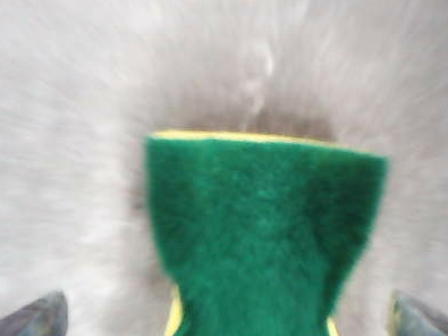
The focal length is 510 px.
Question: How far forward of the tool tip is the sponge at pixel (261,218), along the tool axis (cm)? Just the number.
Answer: 1.2

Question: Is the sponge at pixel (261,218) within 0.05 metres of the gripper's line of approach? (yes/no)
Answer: Yes.

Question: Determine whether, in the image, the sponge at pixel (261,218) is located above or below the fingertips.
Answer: Above.

